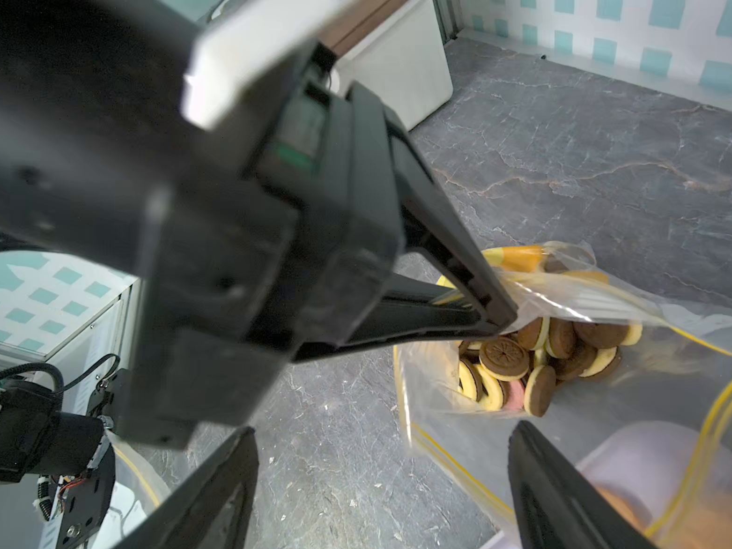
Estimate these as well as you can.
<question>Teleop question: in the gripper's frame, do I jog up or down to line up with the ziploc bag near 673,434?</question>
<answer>down</answer>
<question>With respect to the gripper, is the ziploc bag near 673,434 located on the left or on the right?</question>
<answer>right</answer>
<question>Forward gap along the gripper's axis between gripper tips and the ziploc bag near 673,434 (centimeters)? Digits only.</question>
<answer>6.3</answer>
